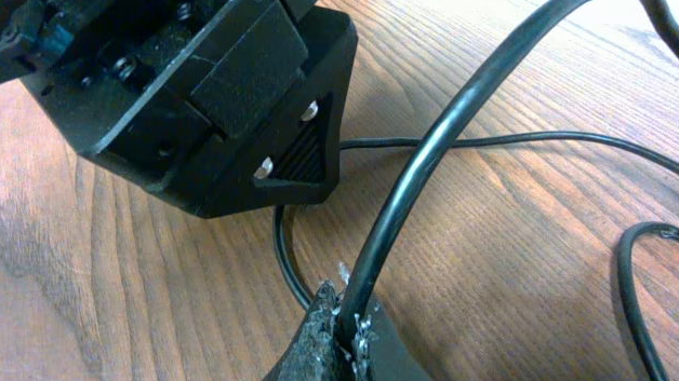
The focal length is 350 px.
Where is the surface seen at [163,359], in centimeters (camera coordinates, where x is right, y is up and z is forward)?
(-5.9, -5.7, 11.7)

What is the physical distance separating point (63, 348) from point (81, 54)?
4.09 inches

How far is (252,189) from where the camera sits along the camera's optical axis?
10.0 cm

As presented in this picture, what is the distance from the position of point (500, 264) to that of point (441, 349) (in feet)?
0.152

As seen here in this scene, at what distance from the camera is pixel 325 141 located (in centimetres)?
12.3

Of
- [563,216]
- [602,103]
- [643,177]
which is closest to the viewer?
[563,216]

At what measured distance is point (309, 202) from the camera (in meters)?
0.140

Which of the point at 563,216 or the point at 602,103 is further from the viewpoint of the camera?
the point at 602,103

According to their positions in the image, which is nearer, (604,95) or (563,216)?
(563,216)

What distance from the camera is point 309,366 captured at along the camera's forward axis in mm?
60

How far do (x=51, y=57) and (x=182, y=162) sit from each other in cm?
3.0

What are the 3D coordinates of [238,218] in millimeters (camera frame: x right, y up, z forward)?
(-45, -13, 156)

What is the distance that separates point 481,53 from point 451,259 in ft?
0.631

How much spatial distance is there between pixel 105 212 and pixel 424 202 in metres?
0.146

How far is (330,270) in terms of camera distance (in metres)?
0.141

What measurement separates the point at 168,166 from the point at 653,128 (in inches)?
10.72

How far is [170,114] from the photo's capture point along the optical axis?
0.062 meters

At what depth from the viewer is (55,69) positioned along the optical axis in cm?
7.0

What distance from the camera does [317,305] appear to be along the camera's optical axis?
0.280ft

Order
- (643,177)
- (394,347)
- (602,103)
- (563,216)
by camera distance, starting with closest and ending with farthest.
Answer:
(394,347)
(563,216)
(643,177)
(602,103)

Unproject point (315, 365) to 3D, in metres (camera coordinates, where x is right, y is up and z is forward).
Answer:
(-0.004, -0.030, 0.061)

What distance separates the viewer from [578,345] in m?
0.126

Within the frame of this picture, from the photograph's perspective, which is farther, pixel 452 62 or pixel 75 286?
pixel 452 62
